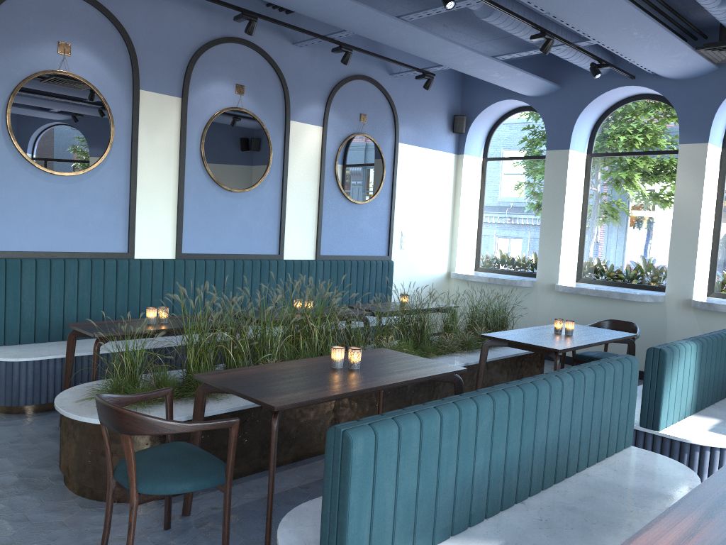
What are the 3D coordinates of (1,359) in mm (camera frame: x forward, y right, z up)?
(4608, -2653, -637)

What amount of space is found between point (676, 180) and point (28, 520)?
22.3 ft

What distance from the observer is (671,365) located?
3.79 meters

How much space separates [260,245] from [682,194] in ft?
15.3

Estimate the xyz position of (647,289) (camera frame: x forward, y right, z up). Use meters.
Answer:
(7.67, 3.47, -0.20)

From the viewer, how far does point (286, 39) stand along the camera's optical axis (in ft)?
22.2

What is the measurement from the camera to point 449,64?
22.4 ft

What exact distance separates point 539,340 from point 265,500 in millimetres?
2512

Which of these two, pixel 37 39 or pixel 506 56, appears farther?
pixel 506 56

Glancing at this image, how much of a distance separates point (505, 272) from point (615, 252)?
1.60 metres

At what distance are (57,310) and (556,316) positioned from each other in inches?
226

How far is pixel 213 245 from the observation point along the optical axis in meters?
6.36

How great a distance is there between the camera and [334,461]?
194 cm

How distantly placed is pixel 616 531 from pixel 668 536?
74 centimetres

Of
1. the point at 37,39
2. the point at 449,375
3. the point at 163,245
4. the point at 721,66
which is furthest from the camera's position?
the point at 721,66

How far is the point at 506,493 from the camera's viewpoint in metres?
2.55

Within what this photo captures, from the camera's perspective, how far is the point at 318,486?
3.78 meters

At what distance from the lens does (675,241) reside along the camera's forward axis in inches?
275

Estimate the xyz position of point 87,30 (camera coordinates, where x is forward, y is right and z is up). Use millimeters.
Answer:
(5310, -2326, 2039)

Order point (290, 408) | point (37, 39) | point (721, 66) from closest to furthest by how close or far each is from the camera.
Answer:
point (290, 408), point (37, 39), point (721, 66)

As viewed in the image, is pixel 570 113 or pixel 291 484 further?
pixel 570 113

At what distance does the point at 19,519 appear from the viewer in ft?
10.4

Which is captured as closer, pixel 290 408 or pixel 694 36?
pixel 290 408
